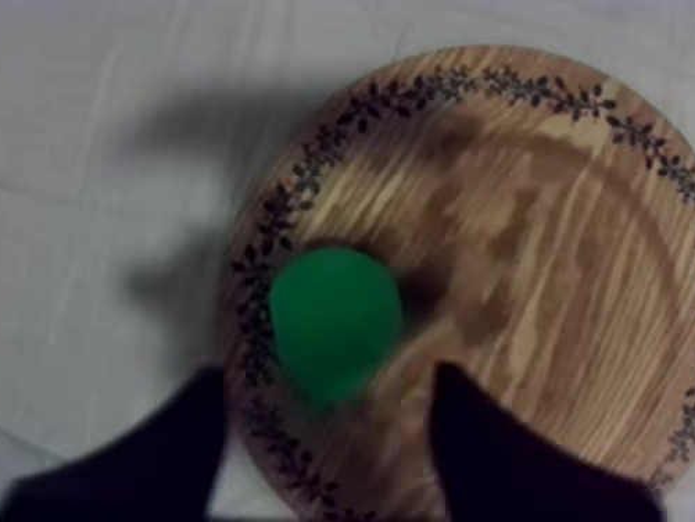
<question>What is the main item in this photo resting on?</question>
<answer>A round wooden board or plate</answer>
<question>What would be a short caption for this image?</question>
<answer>Green object on leaf-bordered wood</answer>
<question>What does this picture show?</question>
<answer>A smooth green object with a tapered end sits on a round wooden board or plate with a dark leafy border, with two dark gripper fingers in front.</answer>
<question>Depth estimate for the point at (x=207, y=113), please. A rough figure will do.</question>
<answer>29 cm.</answer>
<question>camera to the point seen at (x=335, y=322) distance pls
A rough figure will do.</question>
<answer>23 cm.</answer>
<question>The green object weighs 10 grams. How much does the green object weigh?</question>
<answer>10 grams</answer>
